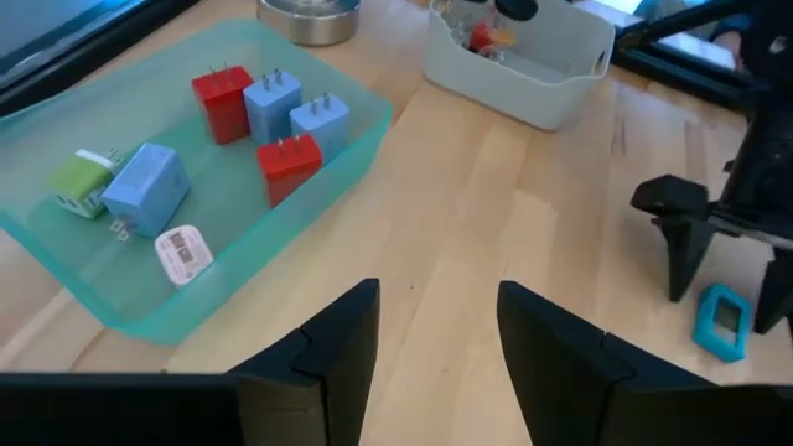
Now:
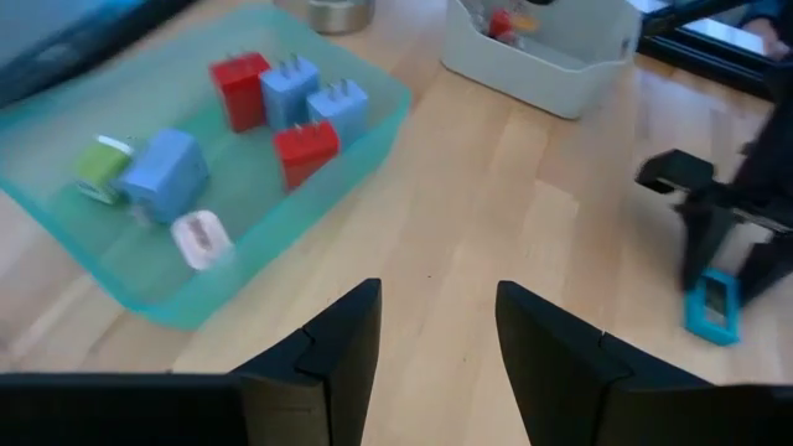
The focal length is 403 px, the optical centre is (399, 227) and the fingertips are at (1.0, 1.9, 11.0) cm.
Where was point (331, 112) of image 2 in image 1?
[313, 126]
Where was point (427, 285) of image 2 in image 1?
[410, 296]
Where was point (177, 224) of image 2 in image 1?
[159, 240]
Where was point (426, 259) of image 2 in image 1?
[409, 269]
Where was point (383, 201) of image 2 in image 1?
[366, 212]
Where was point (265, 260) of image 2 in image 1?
[249, 274]
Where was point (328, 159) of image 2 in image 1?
[311, 173]
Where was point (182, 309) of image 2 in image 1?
[164, 324]
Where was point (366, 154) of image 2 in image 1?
[348, 167]
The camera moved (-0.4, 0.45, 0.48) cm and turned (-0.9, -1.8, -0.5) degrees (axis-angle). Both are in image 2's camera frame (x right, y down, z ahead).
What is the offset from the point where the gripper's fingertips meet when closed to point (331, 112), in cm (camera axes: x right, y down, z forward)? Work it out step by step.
In image 1: (313, 126)
Lens distortion: small
With the camera's turn undone = (313, 126) rotated by (0.9, 1.8, 0.5) degrees = (327, 119)
Shift in y = 119 - 112 = 7 px, too small to triangulate
Depth by eye ~ 32.6 cm
Right of the camera = (x - centre x) * depth / focal length = (331 - 399) * 32.6 / 403 = -5.5 cm
Down from the camera = (y - centre y) * depth / focal length = (112 - 227) * 32.6 / 403 = -9.3 cm
From the fingertips = (right, down, depth) - fingertips = (-5.5, -9.3, 32.6) - (1.0, 1.9, 11.0) = (-6.5, -11.2, 21.6) cm
Between the fingers? no
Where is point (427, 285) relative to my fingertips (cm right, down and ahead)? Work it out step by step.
In image 1: (410, 296)
Lens distortion: small
With the camera's turn undone = (410, 296) rotated by (0.9, 1.8, 0.5) degrees = (422, 290)
Shift in x = 422 - 427 = -5 px, too small to triangulate
Depth by eye ~ 31.9 cm
Right of the camera = (x - centre x) * depth / focal length = (427 - 399) * 31.9 / 403 = 2.2 cm
Down from the camera = (y - centre y) * depth / focal length = (285 - 227) * 31.9 / 403 = 4.6 cm
From the fingertips = (right, down, depth) - fingertips = (2.2, 4.6, 31.9) - (1.0, 1.9, 11.0) = (1.2, 2.7, 20.9) cm
Between the fingers? no
